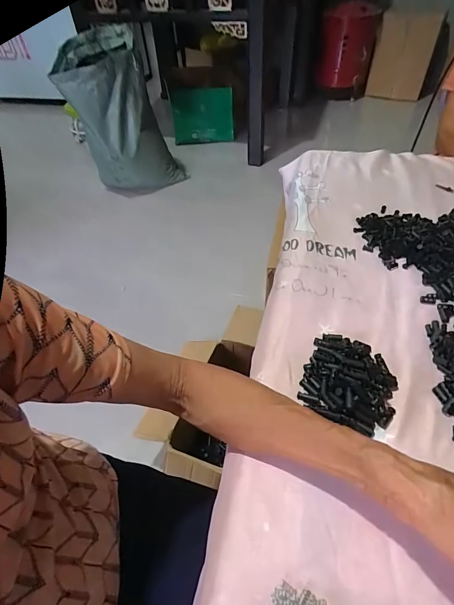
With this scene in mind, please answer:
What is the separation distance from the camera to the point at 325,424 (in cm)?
30.0

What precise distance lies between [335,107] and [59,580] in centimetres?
269.1

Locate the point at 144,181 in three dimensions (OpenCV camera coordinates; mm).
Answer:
(-379, -558, 1567)

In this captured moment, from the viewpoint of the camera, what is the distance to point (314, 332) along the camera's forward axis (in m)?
0.441

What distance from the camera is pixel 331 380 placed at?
38.2 centimetres

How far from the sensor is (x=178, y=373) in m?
0.371

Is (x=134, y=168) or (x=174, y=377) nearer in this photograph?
(x=174, y=377)

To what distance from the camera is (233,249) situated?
1.831m

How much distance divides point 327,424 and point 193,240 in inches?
72.27

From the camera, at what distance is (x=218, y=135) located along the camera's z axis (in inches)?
74.34

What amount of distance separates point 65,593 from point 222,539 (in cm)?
16.0

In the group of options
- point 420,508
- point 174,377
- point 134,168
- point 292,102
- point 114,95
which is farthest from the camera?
point 292,102

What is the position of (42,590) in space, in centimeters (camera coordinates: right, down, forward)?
(-16.1, 25.2, 29.7)

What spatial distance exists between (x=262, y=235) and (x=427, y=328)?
1277 millimetres

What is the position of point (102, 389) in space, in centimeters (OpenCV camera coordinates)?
(-11.3, 7.9, 30.8)

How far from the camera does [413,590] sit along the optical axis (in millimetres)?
272

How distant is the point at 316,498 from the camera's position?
1.039ft

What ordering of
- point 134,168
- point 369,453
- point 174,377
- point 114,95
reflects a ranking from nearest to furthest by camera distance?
point 369,453 < point 174,377 < point 114,95 < point 134,168

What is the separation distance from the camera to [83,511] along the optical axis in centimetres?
37.5

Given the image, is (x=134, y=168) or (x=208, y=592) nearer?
(x=208, y=592)

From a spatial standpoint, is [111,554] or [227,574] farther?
[111,554]

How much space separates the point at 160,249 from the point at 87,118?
0.978 m

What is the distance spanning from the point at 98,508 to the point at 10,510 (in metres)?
0.126
